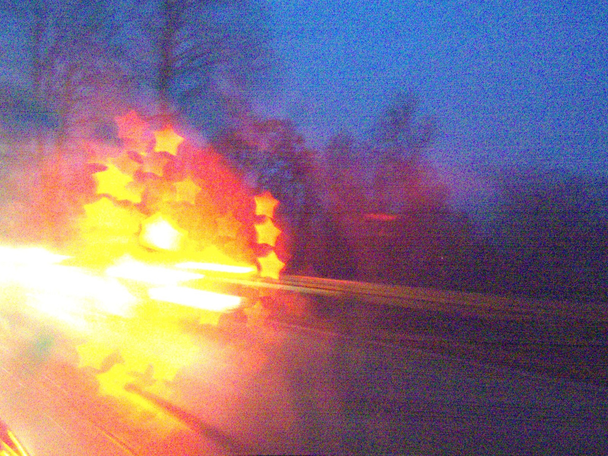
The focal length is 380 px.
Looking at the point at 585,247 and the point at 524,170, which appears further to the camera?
the point at 524,170

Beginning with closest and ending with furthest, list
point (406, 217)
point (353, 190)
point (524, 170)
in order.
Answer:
1. point (524, 170)
2. point (406, 217)
3. point (353, 190)

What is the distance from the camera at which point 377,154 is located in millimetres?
53884

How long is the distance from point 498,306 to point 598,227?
8166mm

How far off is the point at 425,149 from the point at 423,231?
838 centimetres

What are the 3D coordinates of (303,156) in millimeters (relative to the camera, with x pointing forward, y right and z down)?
(52393, -22, -9632)

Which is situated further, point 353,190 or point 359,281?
point 353,190

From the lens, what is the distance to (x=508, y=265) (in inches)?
1058

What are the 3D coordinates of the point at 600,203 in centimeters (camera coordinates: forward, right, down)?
(3735, 2807, -222)

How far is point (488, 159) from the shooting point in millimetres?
27365

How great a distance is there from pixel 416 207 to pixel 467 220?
79.4 feet

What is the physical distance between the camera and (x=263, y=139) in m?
2.23

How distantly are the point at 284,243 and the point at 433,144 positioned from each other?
63.6 ft

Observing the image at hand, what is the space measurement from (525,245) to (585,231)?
355 cm

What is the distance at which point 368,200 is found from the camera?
46.4 meters

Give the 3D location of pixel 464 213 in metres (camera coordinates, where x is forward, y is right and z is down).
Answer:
(61.13, 25.39, -2.19)

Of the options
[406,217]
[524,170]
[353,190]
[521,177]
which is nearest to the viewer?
[524,170]

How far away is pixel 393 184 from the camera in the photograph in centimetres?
4216

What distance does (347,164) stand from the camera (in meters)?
48.8

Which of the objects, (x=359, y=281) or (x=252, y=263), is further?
(x=359, y=281)

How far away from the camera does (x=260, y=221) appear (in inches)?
2043

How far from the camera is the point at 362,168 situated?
45.4 meters

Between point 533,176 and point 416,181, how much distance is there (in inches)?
657
